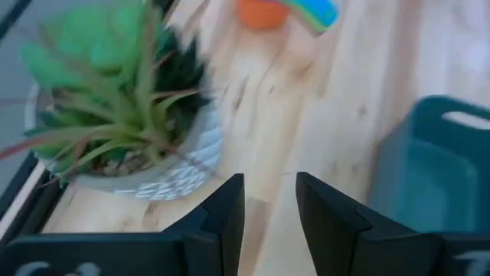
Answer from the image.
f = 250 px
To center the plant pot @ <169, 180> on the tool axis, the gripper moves 6.9 centimeters left and 3.8 centimeters down.
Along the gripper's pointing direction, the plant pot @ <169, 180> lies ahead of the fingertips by 7.0 centimeters.
